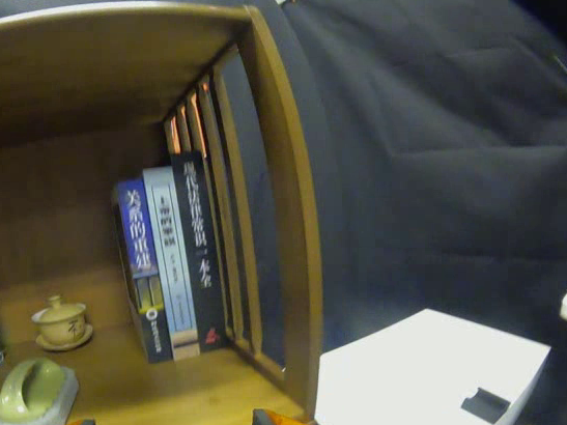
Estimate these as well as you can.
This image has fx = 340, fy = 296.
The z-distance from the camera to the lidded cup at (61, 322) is 370 millimetres.
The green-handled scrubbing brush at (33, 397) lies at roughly 201 millimetres from the camera.
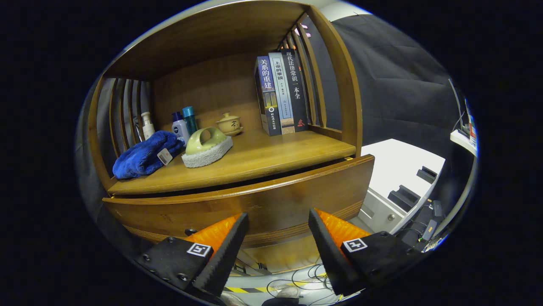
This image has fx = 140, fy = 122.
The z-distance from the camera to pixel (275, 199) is 134 millimetres.
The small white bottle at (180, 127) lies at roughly 376 millimetres from the camera.
